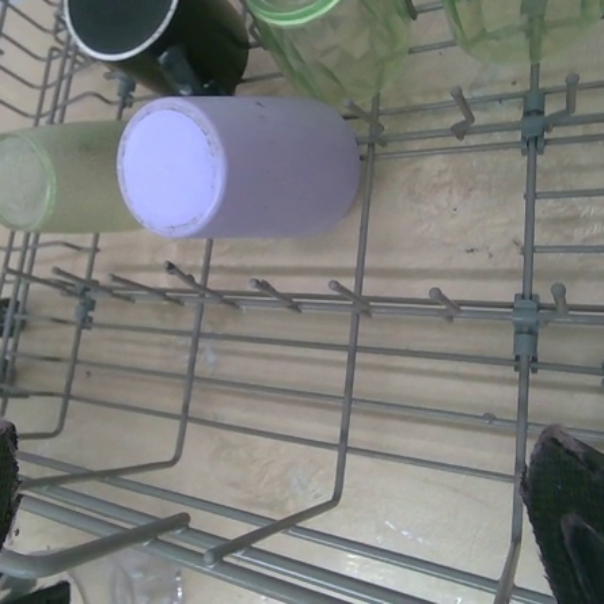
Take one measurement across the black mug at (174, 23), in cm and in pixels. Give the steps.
Real size ≈ 11.4 cm
Endpoints: (67, 23), (243, 23)
Size in the image = 243 - 67 = 176 px
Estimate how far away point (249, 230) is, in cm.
25.8
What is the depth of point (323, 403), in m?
0.34
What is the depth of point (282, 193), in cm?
25.6
